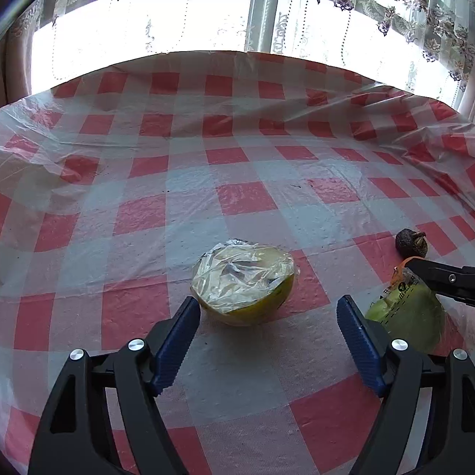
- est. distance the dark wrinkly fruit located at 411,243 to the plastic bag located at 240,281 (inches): 6.7
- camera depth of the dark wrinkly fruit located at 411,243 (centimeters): 19.0
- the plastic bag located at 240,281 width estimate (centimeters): 5.8
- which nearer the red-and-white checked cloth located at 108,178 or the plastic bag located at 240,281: plastic bag
